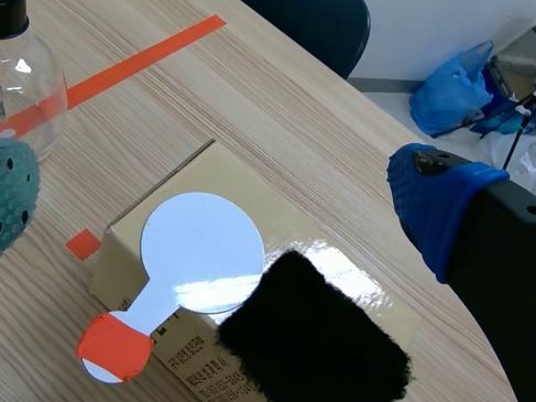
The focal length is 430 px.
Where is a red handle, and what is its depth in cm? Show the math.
Position in the image: (116, 346)
Edge pixels: (85, 330), (146, 363)
Size in pixels = √((146 − 85)² + (363 − 330)²) = 69 px
Real size ≈ 3.1 cm
Depth = focal length × real size ÷ size in pixels = 430 × 3.1 ÷ 69 = 19.3 cm
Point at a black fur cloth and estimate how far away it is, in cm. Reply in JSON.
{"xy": [318, 340], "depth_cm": 22.1}
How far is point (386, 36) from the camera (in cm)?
155.5
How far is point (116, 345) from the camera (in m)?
0.192
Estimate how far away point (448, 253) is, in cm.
9.2
